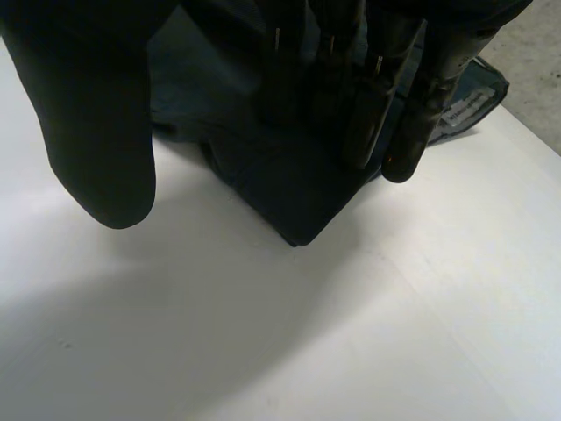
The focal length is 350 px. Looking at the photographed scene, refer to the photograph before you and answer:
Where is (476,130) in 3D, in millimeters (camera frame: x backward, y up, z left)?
(-482, 109, -280)

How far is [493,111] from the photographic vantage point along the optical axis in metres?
0.54

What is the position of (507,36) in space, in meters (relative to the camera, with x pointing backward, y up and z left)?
(-0.558, 0.280, -0.377)

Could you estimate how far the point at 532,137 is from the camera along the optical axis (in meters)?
0.55

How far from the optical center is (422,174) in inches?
15.22

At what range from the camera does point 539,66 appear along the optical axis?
0.54 metres

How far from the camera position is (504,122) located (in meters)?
0.53

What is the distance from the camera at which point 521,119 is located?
56.7 cm

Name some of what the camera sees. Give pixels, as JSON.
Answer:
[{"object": "small pale tag", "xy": [460, 109]}]

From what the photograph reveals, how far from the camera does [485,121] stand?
0.51m

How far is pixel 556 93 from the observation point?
0.53 metres
